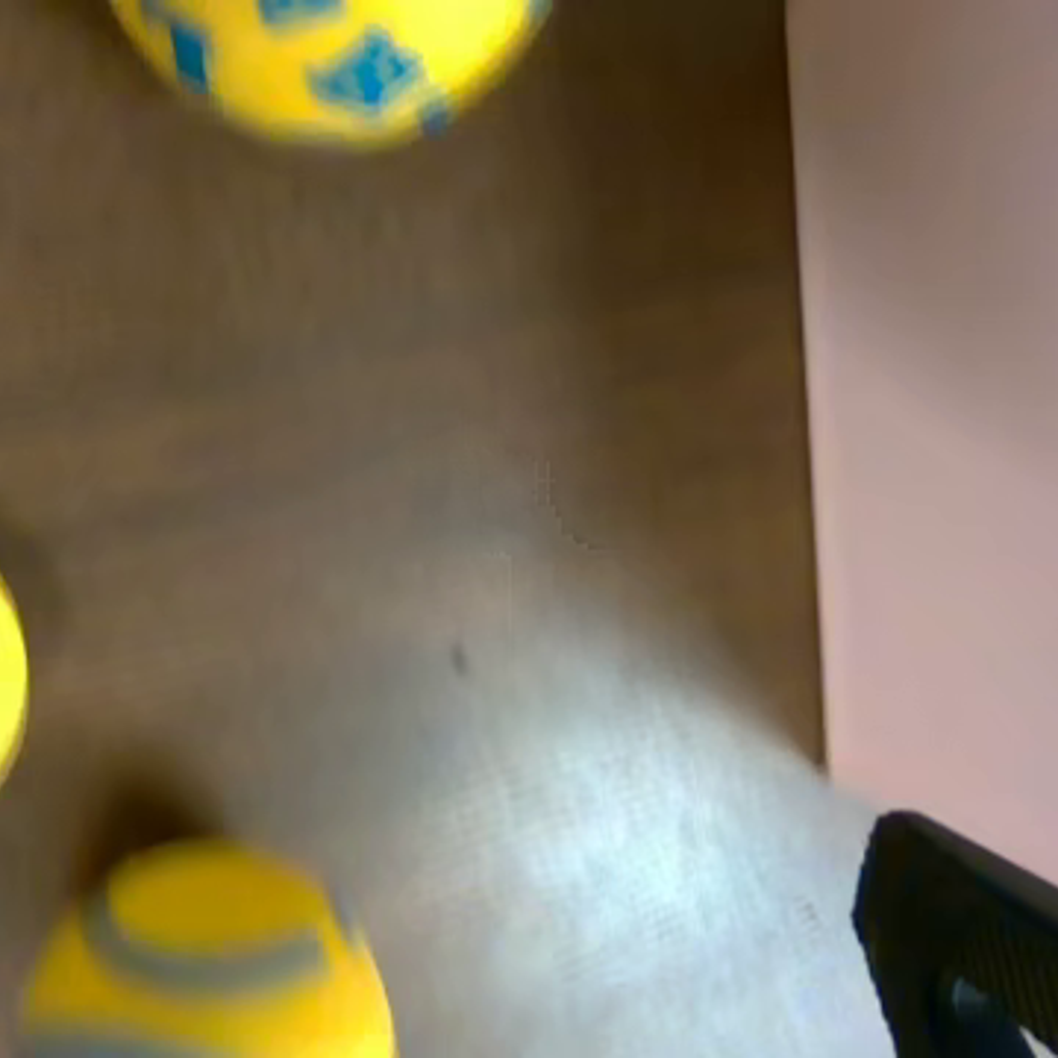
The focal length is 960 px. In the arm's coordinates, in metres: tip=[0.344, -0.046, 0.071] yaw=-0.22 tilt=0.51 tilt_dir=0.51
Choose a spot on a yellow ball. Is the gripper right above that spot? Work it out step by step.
Yellow ball: pixel (207, 959)
Spot straight below the gripper: (227, 658)
Gap right in the image ~ -0.011 m
Gap up in the image ~ -0.033 m
Image right, in the arm's axes = (cos(yaw), sin(yaw)) = (cos(-0.22), sin(-0.22)) = (0.976, -0.218)
Image up, in the arm's axes = (-sin(yaw), cos(yaw)) = (0.218, 0.976)
Move = gap right * image right + gap up * image up = -0.011 * (0.976, -0.218) + (-0.033) * (0.218, 0.976) = (-0.018, -0.030) m
Target = tip + move = (0.344, -0.046) + (-0.018, -0.030) = (0.326, -0.076) m
Length of the move = sqrt((-0.018)**2 + (-0.030)**2) = 0.035 m
Lined up (within 0.02 m)? 0.035 >= 0.02, so no
